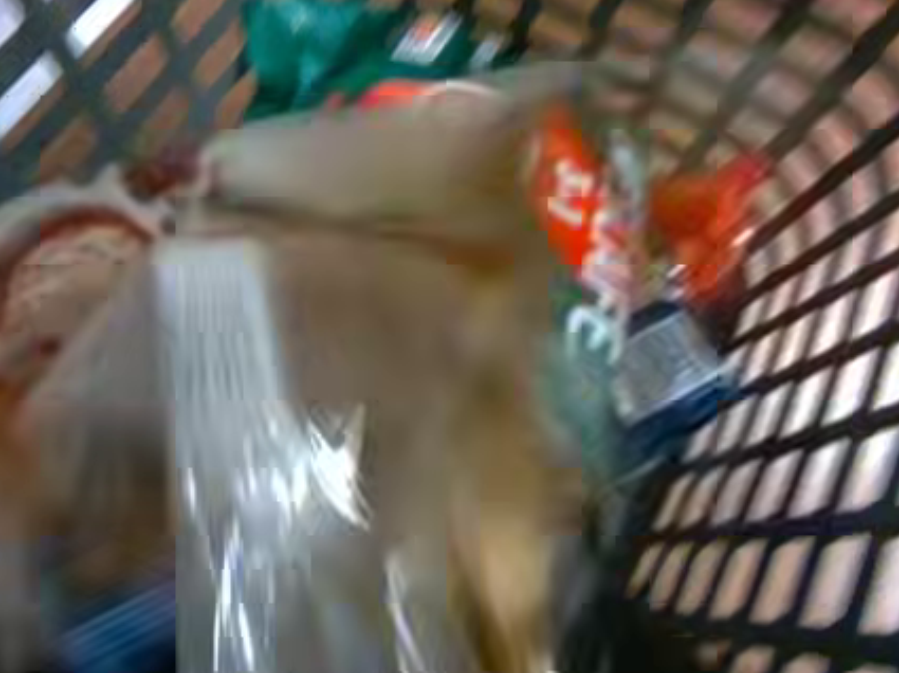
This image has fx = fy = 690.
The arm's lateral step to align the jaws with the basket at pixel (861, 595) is 10 cm to the right.
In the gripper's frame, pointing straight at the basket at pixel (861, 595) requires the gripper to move down.
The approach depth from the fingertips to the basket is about 5 cm.
